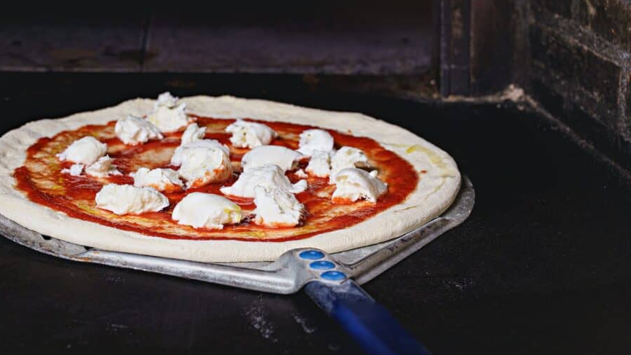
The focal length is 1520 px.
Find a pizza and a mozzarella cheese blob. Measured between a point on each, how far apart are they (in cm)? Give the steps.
Pizza: at (214, 177), depth ≈ 97.0 cm
Mozzarella cheese blob: at (262, 180), depth ≈ 93.9 cm
Gap across the image ≈ 2.9 cm
Depth gap = 97.0 - 93.9 = 3.1 cm
Total distance = √(gap across the image² + depth gap²) = √(2.9² + 3.1²) = 4.2 cm
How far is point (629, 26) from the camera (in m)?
1.031
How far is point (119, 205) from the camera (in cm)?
92.5
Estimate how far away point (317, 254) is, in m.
0.860
